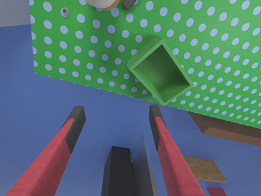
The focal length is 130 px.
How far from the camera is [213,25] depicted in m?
0.33

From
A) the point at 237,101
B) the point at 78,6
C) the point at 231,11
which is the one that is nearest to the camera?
the point at 78,6

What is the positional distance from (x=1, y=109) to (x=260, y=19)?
6.310ft

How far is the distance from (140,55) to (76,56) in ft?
0.59

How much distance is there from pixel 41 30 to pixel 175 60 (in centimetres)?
33.7

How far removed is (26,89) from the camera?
1.18m

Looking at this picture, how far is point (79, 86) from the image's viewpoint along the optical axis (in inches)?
47.10

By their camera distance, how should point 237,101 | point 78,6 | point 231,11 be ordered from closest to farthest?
point 78,6 < point 231,11 < point 237,101

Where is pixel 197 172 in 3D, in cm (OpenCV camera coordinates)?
(91.7, 101.1, 173.0)

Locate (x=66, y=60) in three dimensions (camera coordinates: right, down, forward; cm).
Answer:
(-17.9, -10.6, 35.7)

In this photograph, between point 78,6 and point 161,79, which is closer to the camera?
point 78,6

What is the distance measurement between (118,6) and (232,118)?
0.57 metres

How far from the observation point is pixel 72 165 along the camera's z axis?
188.1cm

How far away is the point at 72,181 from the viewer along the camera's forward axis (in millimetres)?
2135

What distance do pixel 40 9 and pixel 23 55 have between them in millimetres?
992

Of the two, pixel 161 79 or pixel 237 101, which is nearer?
pixel 161 79

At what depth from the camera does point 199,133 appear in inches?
64.80

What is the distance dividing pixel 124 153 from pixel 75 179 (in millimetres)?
1146

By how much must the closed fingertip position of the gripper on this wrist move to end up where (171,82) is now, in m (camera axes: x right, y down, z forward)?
(0.143, -0.064, 0.289)

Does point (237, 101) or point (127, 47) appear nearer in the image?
point (127, 47)

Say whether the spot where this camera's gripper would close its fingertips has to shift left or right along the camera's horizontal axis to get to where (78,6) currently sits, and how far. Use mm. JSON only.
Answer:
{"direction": "left", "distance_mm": 108}

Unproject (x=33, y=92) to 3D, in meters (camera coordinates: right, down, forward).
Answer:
(-0.911, -0.056, 1.204)

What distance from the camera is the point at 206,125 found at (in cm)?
91.4

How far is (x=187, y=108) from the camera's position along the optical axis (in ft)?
1.55

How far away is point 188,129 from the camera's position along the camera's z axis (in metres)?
1.59

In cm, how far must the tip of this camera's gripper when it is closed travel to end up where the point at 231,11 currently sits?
39.8
